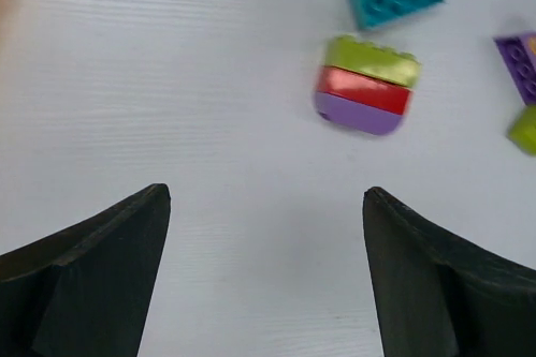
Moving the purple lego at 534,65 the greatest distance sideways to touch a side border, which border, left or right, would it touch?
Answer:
left
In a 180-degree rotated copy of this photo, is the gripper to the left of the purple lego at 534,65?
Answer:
no
